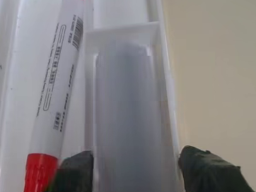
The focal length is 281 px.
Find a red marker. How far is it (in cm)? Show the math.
Location: (54, 100)
Edges: (39, 100), (68, 106)
Apparent size = √((68 − 39)² + (106 − 100)²) = 30 px
Real size ≈ 1.3 cm
Distance from the camera = focal length × real size / apparent size = 281 × 1.3 / 30 = 12.2 cm
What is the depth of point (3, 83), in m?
0.143
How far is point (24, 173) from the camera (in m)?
0.126
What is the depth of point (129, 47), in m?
0.139
